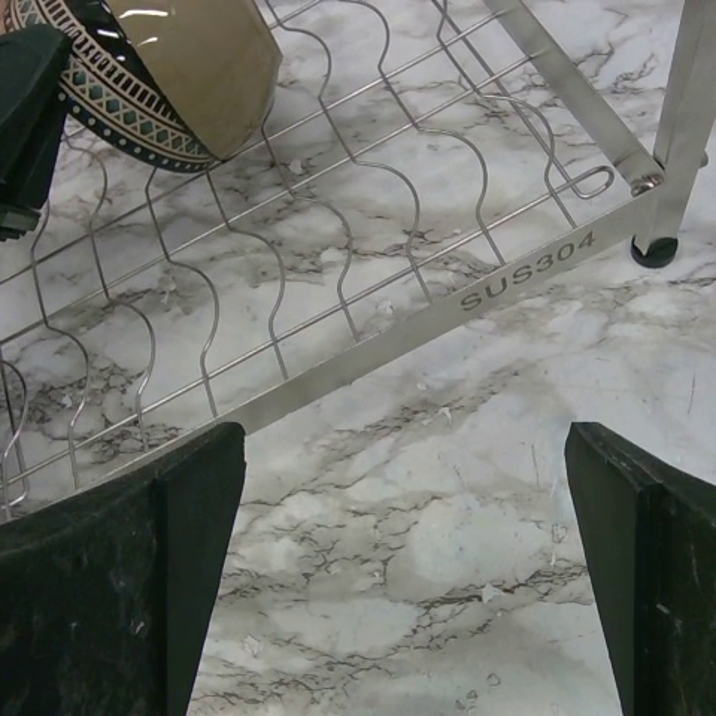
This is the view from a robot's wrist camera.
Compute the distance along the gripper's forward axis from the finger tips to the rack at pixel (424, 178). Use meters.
0.232
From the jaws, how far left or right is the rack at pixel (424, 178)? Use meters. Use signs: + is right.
0.006
